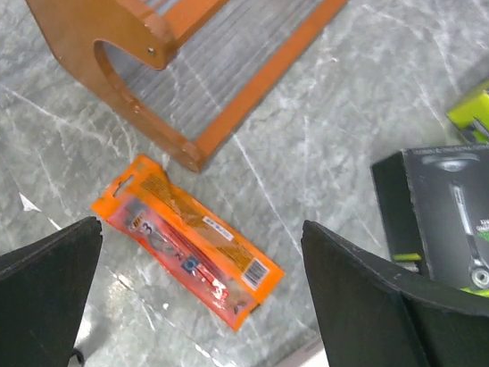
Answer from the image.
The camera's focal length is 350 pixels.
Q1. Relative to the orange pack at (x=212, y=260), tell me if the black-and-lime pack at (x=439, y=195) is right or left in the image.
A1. right

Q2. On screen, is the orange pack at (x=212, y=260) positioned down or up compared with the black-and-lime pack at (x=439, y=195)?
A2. down

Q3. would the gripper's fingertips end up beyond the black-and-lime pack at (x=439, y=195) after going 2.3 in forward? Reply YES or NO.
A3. NO

